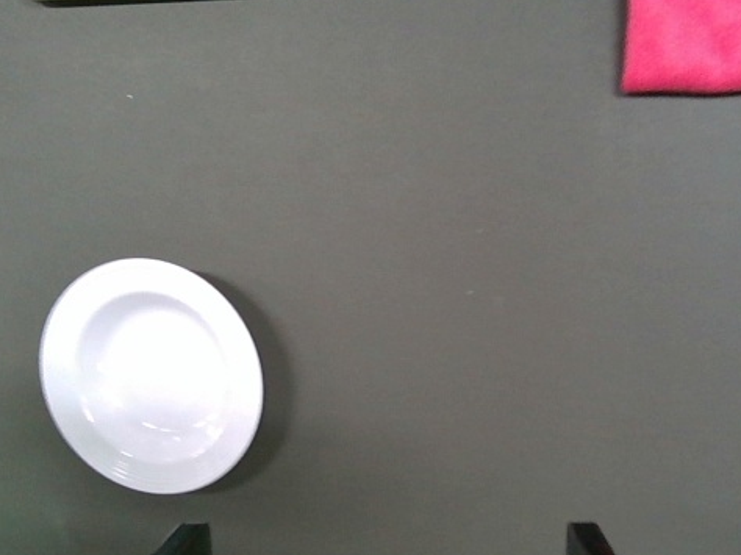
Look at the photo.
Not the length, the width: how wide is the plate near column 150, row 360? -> 22.3 centimetres
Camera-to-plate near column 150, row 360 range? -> 57.5 centimetres
